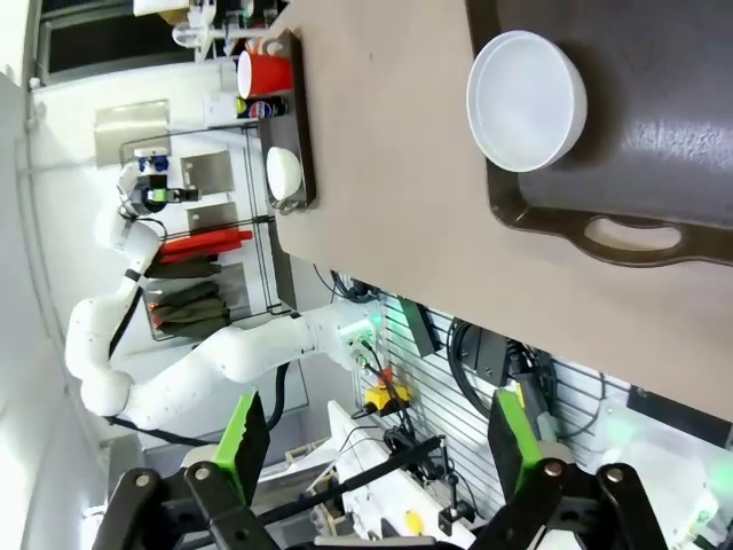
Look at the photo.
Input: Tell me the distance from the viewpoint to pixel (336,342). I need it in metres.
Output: ~1.005 metres
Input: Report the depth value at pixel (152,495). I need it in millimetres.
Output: ~79 millimetres
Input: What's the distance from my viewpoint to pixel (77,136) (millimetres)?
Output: ~2998 millimetres
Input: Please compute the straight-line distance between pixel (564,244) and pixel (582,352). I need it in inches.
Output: ~4.0 inches
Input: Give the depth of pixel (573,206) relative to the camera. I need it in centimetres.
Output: ~32.7 centimetres
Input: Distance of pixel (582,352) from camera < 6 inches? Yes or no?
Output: no
